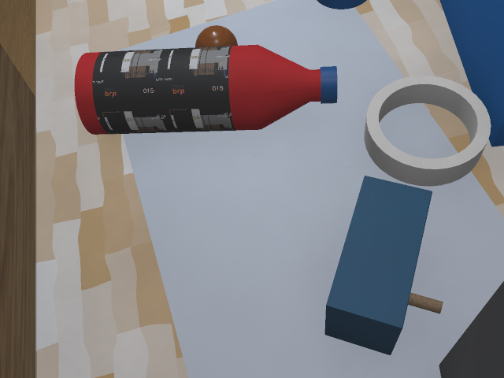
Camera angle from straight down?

Approximately 33 degrees.

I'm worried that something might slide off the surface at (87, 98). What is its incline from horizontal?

Approximately 49 degrees.

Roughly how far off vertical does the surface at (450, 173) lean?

Approximately 0 degrees.

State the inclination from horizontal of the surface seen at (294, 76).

Approximately 33 degrees.

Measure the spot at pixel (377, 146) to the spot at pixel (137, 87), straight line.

Approximately 19.5 cm.

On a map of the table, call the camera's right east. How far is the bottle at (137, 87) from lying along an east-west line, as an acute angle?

Approximately 3 degrees.

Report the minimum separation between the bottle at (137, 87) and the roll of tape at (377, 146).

Approximately 2.6 cm.

